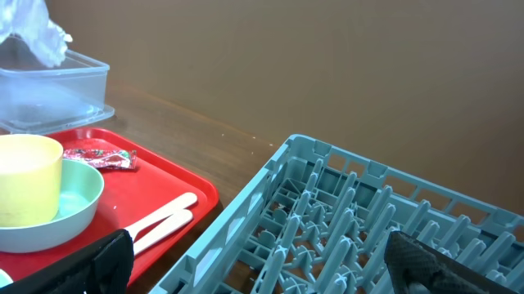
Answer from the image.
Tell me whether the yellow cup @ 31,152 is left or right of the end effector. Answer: Left, as far as I can tell.
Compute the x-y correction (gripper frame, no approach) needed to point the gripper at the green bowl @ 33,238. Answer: The alignment correction needed for the green bowl @ 33,238 in the gripper frame is 8.3 in to the left and 4.3 in down.
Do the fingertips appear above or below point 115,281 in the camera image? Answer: The fingertips appear above point 115,281 in the camera image.
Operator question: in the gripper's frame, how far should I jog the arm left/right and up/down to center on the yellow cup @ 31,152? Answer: Move 9.6 in to the left and 2.0 in down.
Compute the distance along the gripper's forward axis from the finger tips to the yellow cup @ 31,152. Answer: Around 7.0 in to go.
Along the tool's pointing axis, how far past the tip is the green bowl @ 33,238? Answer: Approximately 4.5 in.
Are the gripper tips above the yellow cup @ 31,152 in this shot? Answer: No.
